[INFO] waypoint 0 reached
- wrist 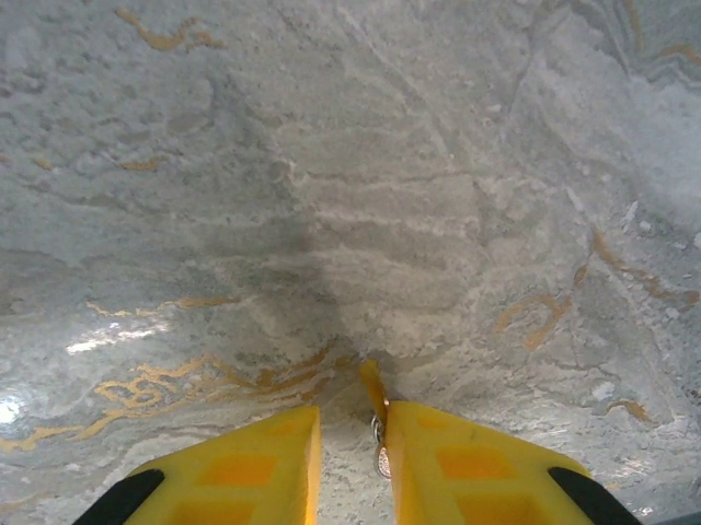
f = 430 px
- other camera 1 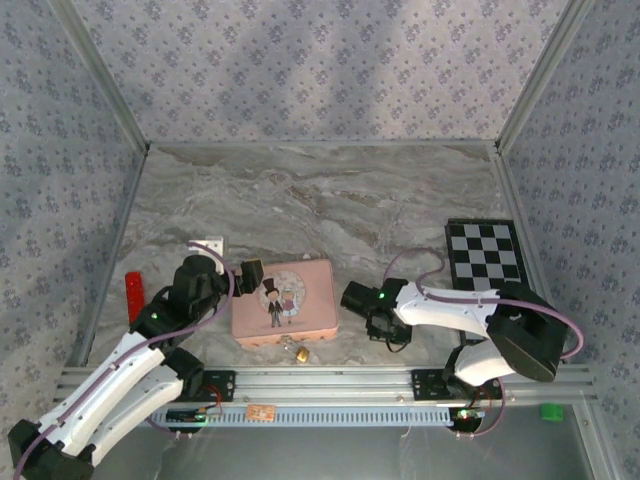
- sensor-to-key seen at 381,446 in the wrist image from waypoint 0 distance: 10.2cm
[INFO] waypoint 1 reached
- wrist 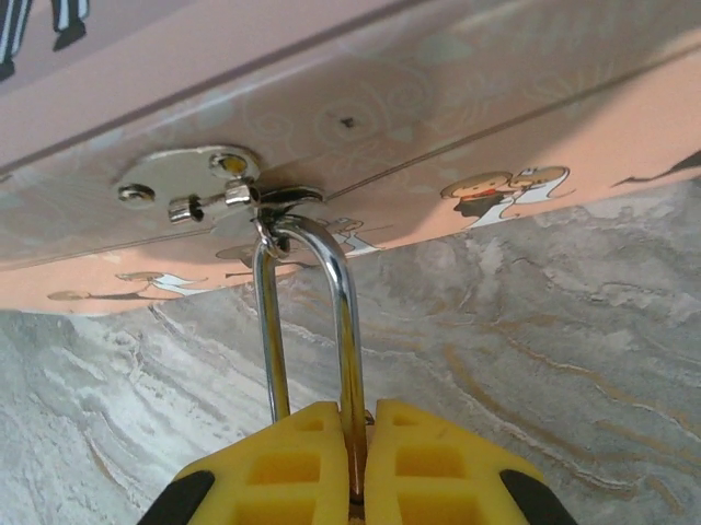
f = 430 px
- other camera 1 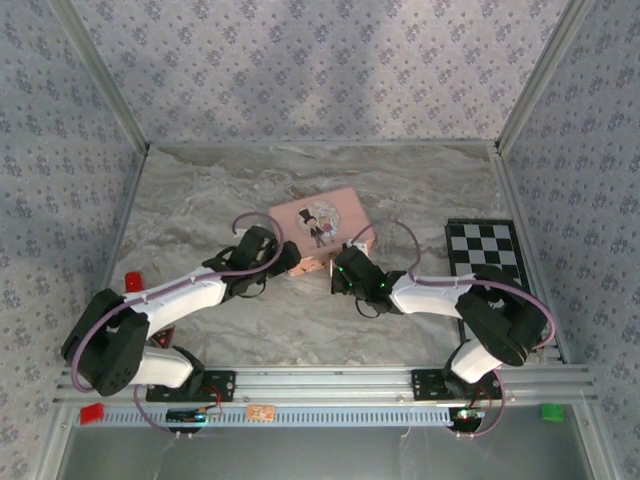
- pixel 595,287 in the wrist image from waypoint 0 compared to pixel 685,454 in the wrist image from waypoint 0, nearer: pixel 595,287 in the wrist image from waypoint 0
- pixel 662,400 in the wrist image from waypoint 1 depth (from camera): 9.7cm
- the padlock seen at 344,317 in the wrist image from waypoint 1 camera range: 7.8cm
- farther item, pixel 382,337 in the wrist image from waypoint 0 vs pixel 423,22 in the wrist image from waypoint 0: pixel 382,337 in the wrist image from waypoint 0
